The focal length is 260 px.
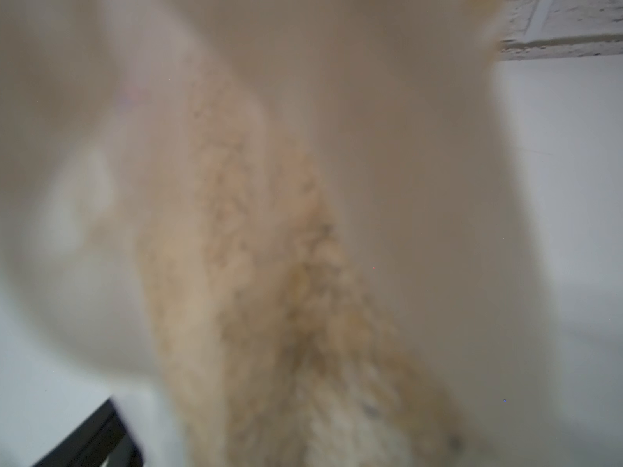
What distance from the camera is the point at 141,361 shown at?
0.10m

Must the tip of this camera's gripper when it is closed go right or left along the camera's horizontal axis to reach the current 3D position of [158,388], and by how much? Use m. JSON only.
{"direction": "left", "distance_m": 0.025}

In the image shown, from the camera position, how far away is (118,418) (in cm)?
6.7

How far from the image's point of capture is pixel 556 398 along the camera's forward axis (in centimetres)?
12.5

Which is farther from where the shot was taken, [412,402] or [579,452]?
[579,452]

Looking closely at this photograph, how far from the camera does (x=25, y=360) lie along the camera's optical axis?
14.8 cm

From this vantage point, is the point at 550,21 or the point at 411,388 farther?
the point at 550,21

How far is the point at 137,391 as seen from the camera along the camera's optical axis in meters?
0.08

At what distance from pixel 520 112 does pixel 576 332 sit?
0.720ft

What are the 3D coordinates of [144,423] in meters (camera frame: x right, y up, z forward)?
(-0.053, -0.056, 0.077)

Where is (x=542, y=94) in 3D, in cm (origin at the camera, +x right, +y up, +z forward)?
(22.9, 13.1, 29.6)

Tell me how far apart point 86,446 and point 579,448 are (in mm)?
163

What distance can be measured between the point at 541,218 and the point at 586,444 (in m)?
0.12

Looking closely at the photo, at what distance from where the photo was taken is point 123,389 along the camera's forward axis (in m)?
0.07

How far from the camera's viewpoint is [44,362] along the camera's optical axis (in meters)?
0.15

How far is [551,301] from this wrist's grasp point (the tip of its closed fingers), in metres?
0.14

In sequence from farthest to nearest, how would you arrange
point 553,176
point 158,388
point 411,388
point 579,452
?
point 553,176 → point 579,452 → point 411,388 → point 158,388

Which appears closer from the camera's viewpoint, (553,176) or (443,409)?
(443,409)

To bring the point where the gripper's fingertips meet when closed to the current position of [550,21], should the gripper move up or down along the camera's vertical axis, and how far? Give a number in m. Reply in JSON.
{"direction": "up", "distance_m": 0.270}

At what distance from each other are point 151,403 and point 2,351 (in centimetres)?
17.9

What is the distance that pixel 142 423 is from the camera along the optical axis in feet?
0.26

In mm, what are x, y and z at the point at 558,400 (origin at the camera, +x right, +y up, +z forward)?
(100, -64, 124)

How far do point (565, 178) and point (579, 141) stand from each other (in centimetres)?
5.4

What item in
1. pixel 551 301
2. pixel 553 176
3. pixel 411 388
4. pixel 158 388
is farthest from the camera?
pixel 553 176

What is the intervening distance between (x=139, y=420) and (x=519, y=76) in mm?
445

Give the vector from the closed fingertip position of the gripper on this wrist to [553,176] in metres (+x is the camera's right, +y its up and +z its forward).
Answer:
(0.183, 0.087, 0.117)

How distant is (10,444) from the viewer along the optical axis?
0.12 m
